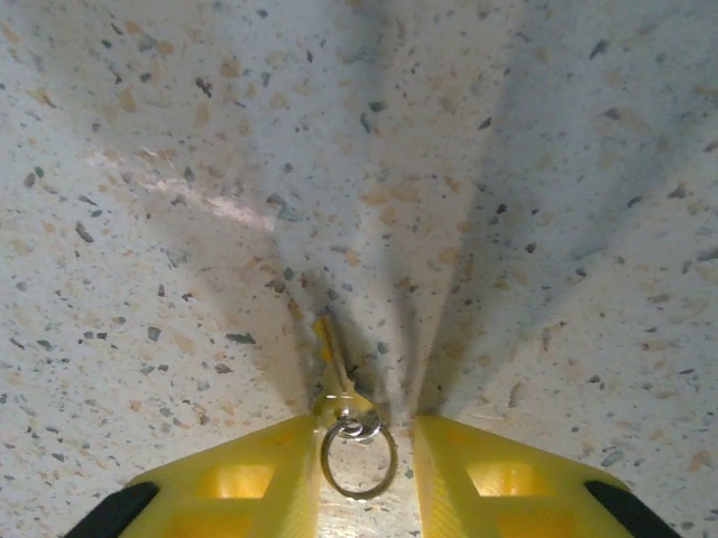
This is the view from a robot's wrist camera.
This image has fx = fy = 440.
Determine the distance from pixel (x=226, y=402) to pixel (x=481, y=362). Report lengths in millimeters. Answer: approximately 54 millimeters
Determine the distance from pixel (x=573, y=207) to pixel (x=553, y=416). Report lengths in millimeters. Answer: approximately 43 millimeters
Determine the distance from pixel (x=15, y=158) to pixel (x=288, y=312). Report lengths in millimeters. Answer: approximately 53 millimeters
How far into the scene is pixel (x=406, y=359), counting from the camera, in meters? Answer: approximately 0.084 meters
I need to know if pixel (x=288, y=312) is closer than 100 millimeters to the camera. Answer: yes
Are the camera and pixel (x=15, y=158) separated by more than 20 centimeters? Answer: no
